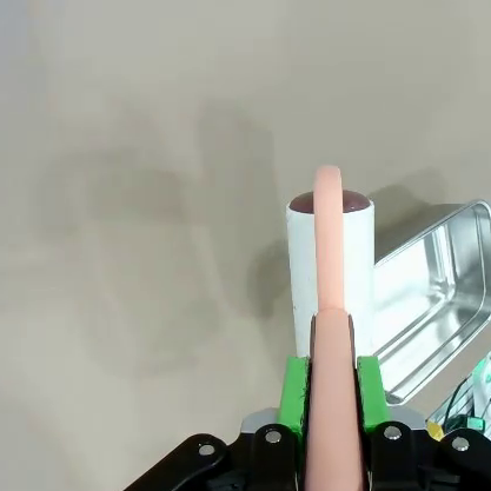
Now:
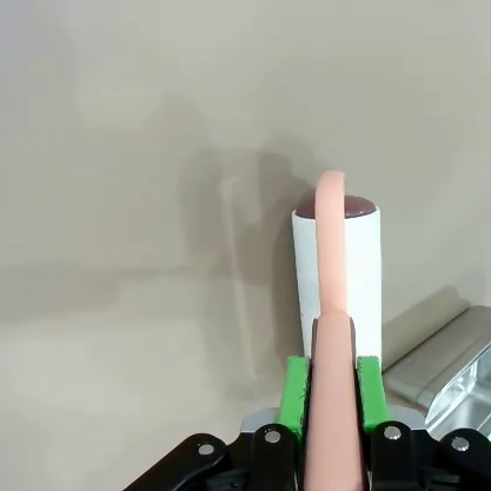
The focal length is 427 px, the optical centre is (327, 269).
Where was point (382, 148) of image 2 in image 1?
[284, 53]
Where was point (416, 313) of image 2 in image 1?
hidden
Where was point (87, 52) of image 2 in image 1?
[19, 17]
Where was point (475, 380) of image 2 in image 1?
[454, 287]
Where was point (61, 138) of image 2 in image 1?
[5, 75]
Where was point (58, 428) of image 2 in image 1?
[10, 300]
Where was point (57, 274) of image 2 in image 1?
[6, 171]
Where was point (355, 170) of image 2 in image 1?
[257, 73]
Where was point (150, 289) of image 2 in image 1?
[77, 177]
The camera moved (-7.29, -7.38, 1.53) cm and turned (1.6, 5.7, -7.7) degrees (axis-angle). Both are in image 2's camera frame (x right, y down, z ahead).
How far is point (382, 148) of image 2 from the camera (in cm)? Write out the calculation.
Same point in image 1: (284, 53)
Lens distortion: too large to triangulate
Depth ~ 26.2 cm
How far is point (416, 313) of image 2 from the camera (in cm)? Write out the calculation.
Same point in image 1: hidden, so can't triangulate
Depth ~ 33.2 cm
